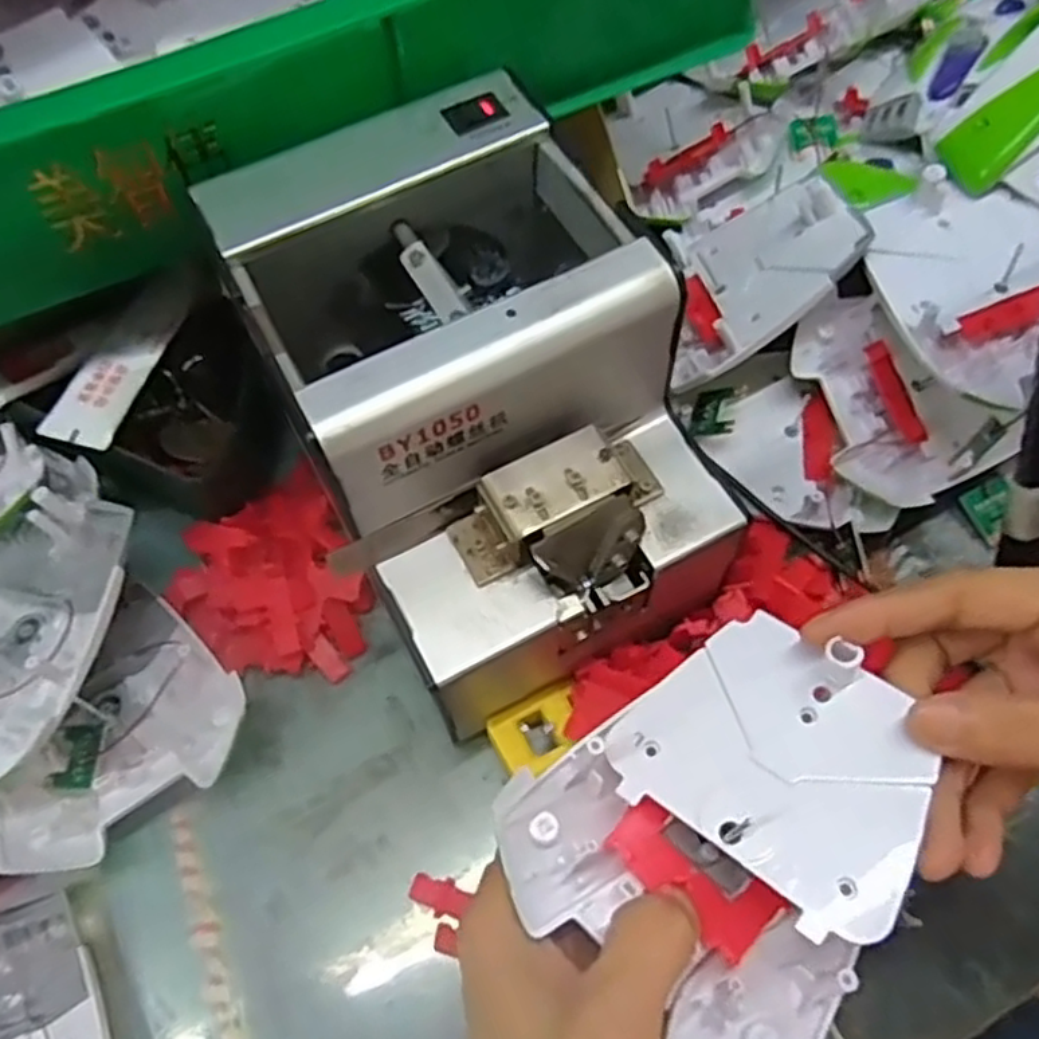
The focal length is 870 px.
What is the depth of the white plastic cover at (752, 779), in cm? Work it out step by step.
Endpoints: (619, 715), (895, 922)
Actual size ≈ 9.7 cm
Size in the image = √((895 − 619)² + (922 − 715)²) = 345 px
Depth = focal length × actual size ÷ size in the image = 870 × 9.7 ÷ 345 = 24.5 cm
